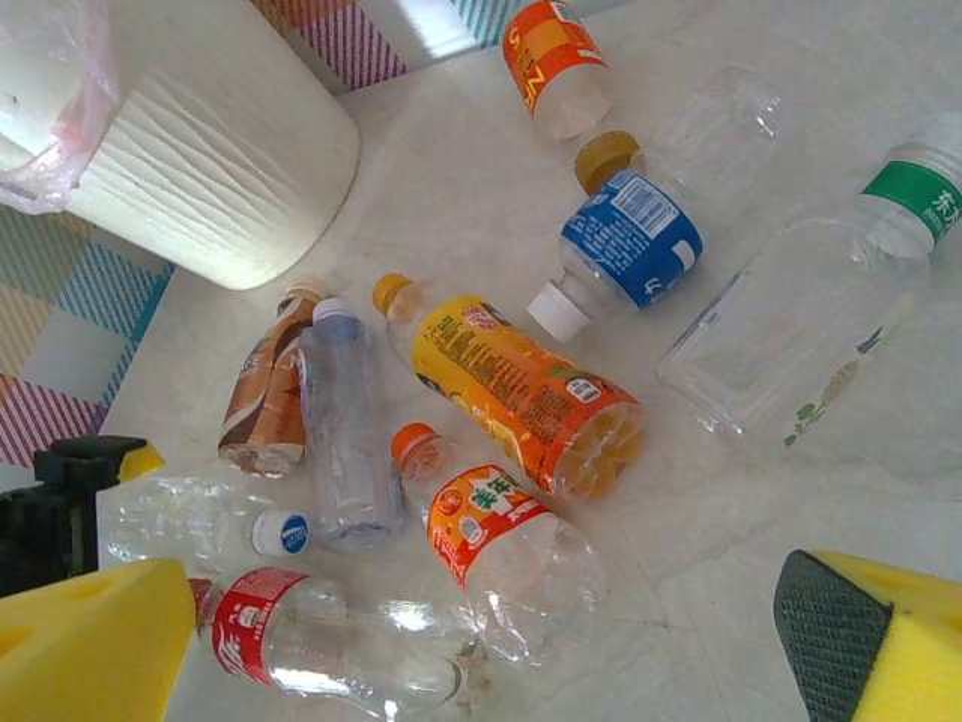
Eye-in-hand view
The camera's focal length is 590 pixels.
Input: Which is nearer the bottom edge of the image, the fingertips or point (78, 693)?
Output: point (78, 693)
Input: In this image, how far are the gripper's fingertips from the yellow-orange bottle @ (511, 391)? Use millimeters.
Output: 197 mm
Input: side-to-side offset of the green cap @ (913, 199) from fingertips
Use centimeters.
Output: 17.5 cm right
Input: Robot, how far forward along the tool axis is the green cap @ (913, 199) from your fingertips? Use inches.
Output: 6.9 in
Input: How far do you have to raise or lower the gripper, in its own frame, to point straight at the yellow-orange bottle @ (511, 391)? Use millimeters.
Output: 67 mm down
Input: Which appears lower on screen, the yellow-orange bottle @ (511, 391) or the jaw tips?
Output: the jaw tips
